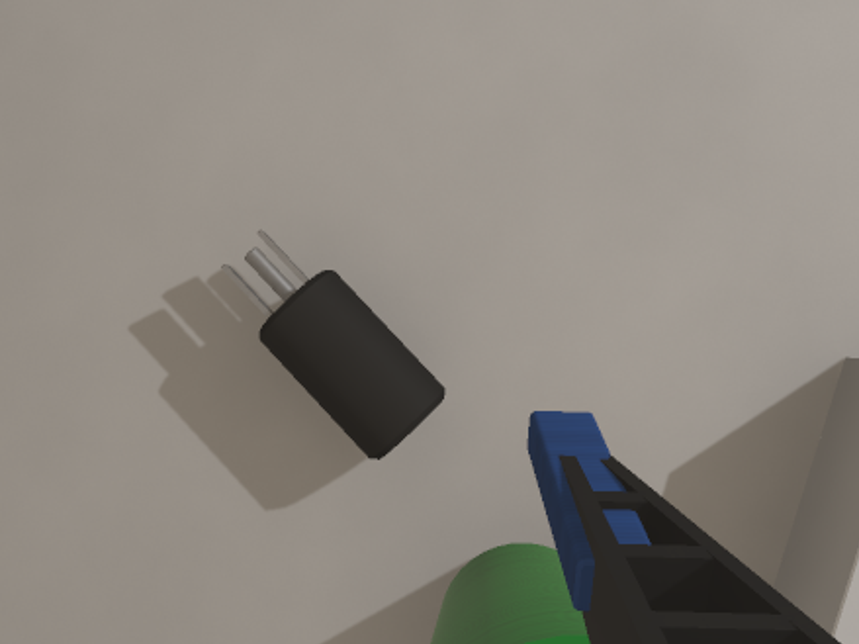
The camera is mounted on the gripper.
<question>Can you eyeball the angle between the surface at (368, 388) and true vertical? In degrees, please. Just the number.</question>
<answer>90</answer>
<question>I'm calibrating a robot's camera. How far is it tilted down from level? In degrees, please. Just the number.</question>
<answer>90</answer>
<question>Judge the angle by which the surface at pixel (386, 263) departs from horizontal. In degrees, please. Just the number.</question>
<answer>0</answer>
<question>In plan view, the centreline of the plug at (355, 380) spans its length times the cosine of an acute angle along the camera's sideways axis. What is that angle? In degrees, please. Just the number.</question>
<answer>47</answer>
